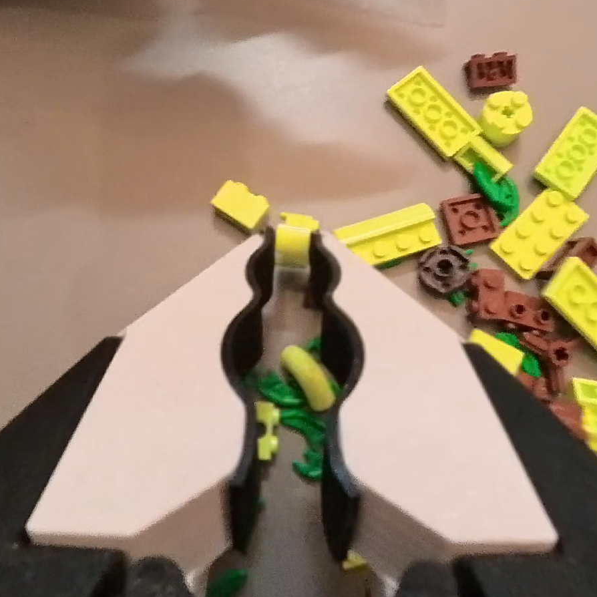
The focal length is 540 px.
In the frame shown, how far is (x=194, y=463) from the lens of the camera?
7.3 cm

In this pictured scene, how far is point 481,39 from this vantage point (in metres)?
0.197

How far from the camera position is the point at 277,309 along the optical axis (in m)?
0.173

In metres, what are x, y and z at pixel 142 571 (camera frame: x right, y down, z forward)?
(-0.017, 0.030, 0.060)

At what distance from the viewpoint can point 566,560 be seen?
0.063 metres

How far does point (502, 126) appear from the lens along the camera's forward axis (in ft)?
0.581

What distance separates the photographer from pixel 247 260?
11.6 centimetres

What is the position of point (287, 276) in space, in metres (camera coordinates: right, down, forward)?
(-0.004, -0.007, 0.176)

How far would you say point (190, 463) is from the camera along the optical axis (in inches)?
2.87

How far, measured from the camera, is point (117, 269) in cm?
17.4

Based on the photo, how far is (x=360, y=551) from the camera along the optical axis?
0.251 ft
